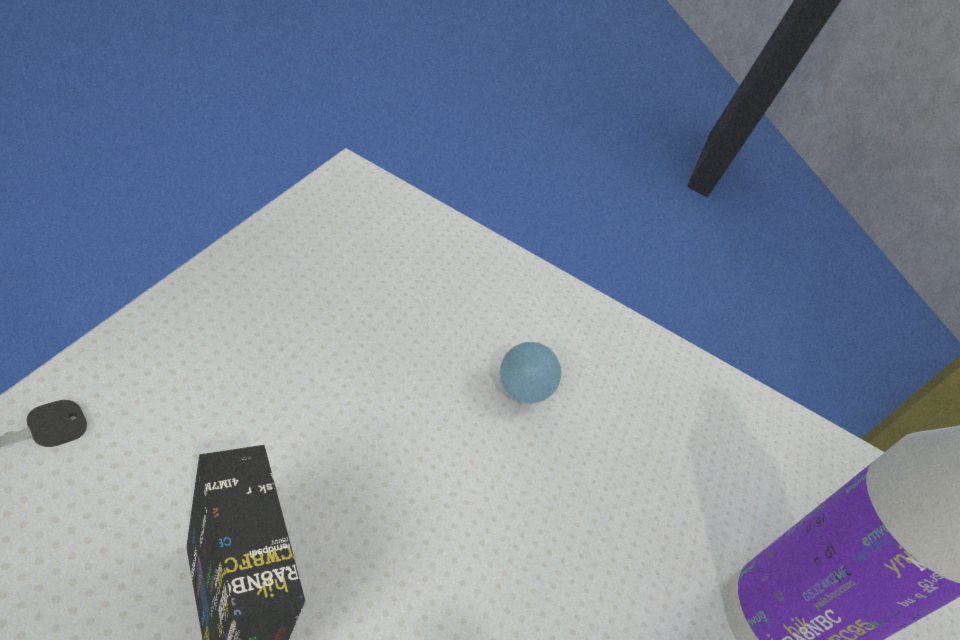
Can you tell how far the key at (50,425) is from the camera? 0.364 metres from the camera.
How far away from the viewer does pixel (798,465) sit? I'd say 0.533 metres.
which one closer to camera, the ball at (530,372) or pixel (245,65)? the ball at (530,372)
Between the box at (241,550) and pixel (495,310), which is further from where the shot was taken? Pixel (495,310), by depth.
farther from camera: pixel (250,594) or pixel (215,70)? Pixel (215,70), it's more distant.
How far is pixel (250,594) to the key at (50,425)? 0.170 metres or so.
does pixel (293,600) sit further than 0.37 metres away from the lens no
Depth to pixel (810,313), please. It's roughly 2.331 metres from the lens.
